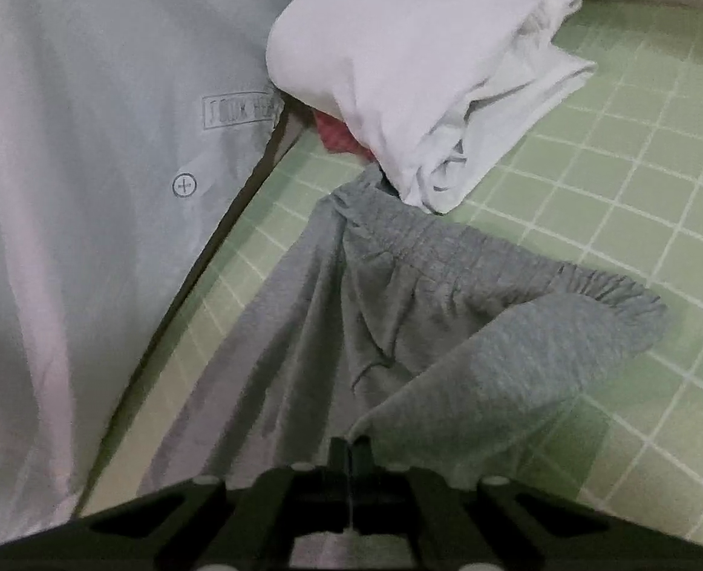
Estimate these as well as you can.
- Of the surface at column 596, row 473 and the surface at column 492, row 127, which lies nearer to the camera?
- the surface at column 596, row 473
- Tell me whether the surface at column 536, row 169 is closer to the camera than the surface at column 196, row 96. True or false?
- true
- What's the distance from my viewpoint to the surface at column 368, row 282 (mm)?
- about 310 millimetres
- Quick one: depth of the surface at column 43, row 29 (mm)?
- about 313 millimetres
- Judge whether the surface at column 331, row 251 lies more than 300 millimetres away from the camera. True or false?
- true
